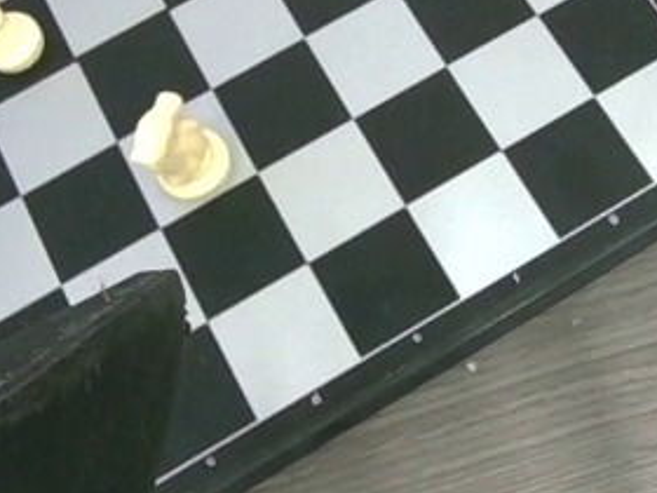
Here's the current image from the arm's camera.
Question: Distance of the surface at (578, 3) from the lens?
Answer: approx. 331 millimeters

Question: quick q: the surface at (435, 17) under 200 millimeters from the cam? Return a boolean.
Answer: false

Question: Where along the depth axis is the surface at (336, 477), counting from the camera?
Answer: approx. 327 millimeters

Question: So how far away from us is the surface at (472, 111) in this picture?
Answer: approx. 328 millimeters

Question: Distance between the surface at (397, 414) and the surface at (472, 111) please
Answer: approx. 100 millimeters

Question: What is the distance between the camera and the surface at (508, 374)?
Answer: approx. 323 millimeters

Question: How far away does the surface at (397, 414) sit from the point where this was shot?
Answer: approx. 328 millimeters

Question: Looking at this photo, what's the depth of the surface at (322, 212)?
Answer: approx. 330 millimeters

